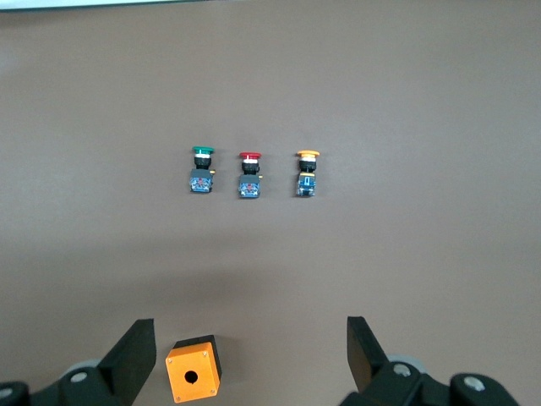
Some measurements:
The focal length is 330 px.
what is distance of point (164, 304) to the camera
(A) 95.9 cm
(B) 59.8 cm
(B) 59.8 cm
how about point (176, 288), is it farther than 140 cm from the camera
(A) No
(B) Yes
(A) No
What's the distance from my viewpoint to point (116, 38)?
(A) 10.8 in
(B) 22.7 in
(B) 22.7 in
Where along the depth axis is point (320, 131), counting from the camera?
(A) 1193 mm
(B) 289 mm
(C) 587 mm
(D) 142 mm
(C) 587 mm
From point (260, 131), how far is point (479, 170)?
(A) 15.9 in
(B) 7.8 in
(A) 15.9 in
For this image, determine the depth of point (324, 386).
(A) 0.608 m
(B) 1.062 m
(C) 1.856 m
(A) 0.608 m
